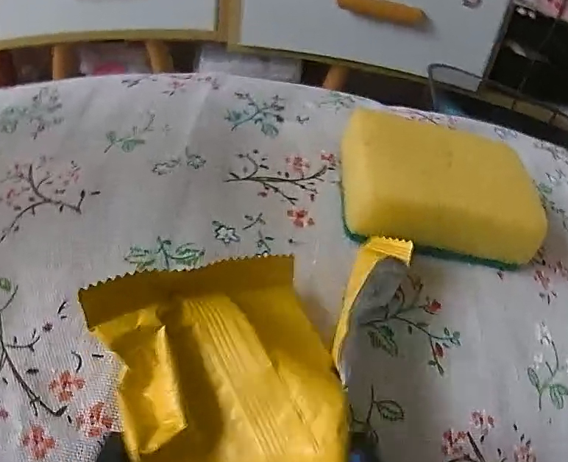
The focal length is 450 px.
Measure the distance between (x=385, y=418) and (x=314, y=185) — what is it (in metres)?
0.11

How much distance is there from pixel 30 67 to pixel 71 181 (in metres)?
0.70

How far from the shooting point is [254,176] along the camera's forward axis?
0.657 feet

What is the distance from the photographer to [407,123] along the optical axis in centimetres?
19.5

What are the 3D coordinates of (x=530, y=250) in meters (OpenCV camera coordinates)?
(0.106, 0.003, 0.174)

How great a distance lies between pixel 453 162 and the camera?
182mm

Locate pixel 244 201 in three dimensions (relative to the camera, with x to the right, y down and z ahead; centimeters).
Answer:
(-1.6, -1.3, 18.8)

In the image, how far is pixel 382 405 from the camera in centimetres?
13.5

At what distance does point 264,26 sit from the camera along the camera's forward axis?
0.60 metres

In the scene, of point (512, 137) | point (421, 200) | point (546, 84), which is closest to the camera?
point (421, 200)

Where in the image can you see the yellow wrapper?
[246, 457]

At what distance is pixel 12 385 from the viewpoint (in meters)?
0.12

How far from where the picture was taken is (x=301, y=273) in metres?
0.17

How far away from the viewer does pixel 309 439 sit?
0.10 metres

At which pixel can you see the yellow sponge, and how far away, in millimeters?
[437, 188], 170 millimeters

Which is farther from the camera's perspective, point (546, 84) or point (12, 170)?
point (546, 84)

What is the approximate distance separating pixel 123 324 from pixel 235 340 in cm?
3.2

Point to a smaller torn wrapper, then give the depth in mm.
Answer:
(371, 290), 146 mm

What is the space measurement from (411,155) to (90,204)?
0.437ft

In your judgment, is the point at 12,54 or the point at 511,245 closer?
the point at 511,245
